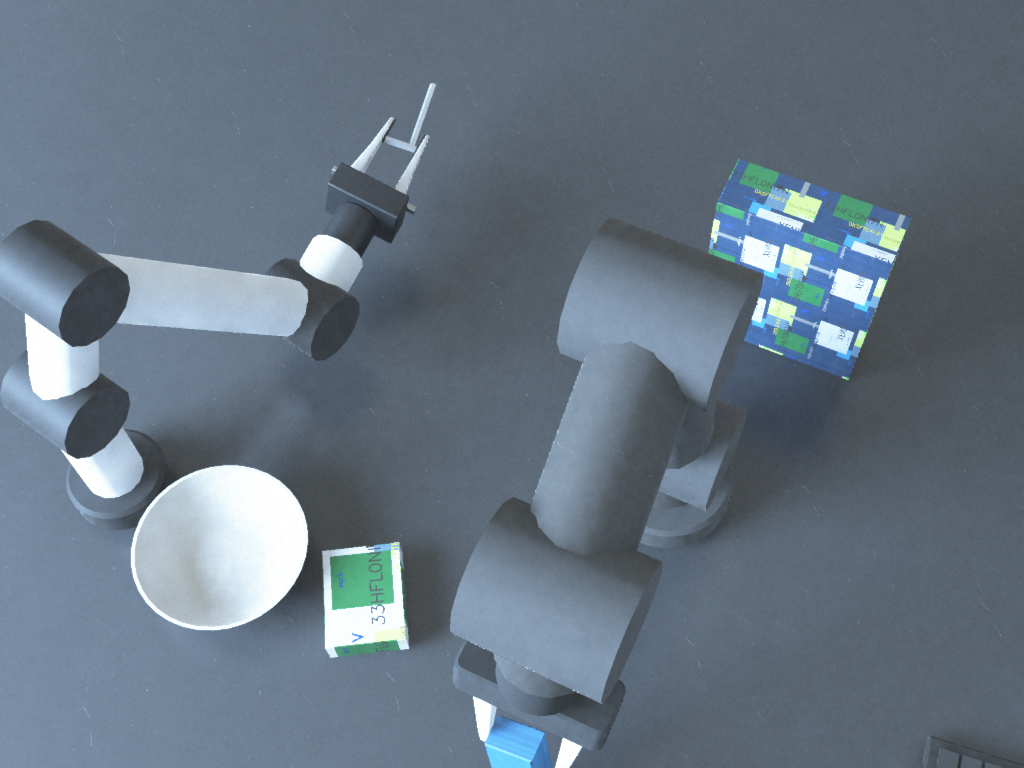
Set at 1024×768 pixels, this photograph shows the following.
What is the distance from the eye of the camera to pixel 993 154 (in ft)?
4.746

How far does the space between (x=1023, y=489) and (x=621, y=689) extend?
533 mm

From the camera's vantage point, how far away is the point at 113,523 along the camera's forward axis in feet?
4.071

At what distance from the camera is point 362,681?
118.0 cm

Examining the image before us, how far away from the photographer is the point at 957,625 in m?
1.188

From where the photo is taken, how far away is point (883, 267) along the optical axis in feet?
3.763

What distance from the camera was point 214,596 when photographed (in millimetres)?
1219

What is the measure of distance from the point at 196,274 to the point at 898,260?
0.718m

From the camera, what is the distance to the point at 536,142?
1474 mm

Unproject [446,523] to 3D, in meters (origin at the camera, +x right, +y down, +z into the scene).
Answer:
(-0.062, 0.132, 1.252)

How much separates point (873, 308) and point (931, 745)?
384 mm

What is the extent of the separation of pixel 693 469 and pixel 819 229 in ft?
0.788

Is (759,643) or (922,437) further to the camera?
(922,437)

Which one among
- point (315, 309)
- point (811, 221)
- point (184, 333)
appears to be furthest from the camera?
point (184, 333)

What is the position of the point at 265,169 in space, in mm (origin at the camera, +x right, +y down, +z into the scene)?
(-273, -238, 1468)

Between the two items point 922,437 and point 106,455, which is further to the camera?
point 922,437

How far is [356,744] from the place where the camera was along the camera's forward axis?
1.153 meters
